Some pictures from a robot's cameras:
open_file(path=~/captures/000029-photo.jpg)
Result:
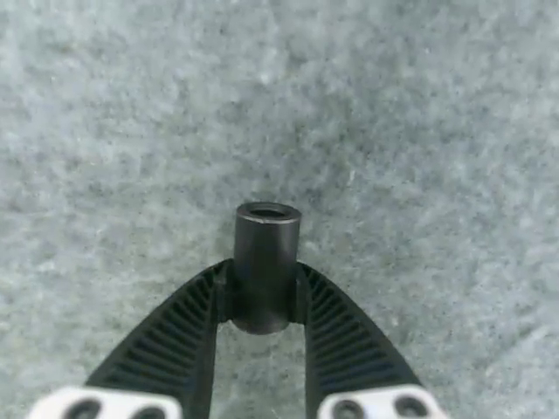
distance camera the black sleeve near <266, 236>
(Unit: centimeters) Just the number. 11.0
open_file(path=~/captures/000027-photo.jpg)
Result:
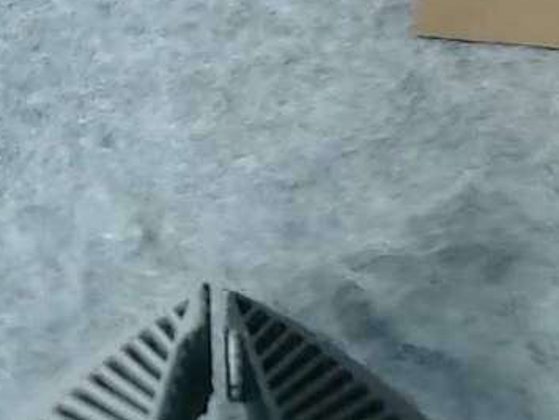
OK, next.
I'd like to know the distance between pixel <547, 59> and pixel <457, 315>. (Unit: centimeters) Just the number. 8.3
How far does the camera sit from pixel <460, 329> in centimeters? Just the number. 17.1
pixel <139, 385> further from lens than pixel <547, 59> No
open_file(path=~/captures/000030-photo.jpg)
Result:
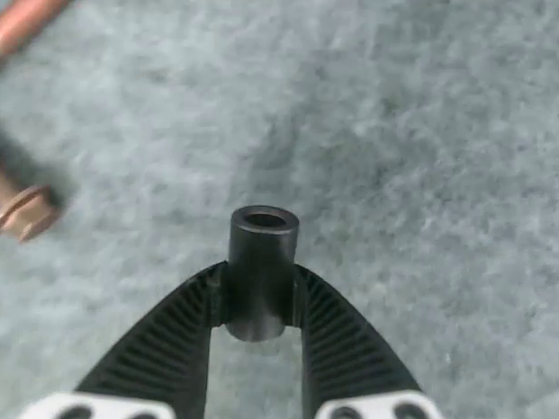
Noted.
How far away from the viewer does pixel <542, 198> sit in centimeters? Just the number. 13.5
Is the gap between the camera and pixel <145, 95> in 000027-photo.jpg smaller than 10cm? No
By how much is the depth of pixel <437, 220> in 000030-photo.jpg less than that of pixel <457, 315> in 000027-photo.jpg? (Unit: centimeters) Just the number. 3.4
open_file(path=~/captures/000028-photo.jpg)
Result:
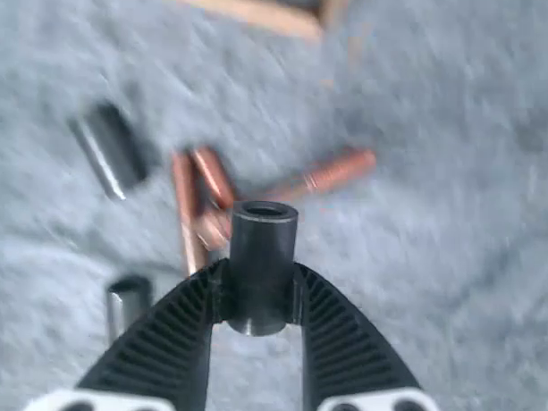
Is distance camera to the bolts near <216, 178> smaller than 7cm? No
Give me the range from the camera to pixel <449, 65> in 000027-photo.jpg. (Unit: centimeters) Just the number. 20.5
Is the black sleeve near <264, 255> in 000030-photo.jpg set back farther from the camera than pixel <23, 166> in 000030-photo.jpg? No
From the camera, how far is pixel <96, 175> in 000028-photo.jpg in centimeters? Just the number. 16.5
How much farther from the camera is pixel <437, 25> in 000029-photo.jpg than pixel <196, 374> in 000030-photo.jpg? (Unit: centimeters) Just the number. 3.7
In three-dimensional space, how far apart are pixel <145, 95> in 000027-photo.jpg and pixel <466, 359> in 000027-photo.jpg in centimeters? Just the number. 11.5
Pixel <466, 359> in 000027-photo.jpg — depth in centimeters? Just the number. 16.7
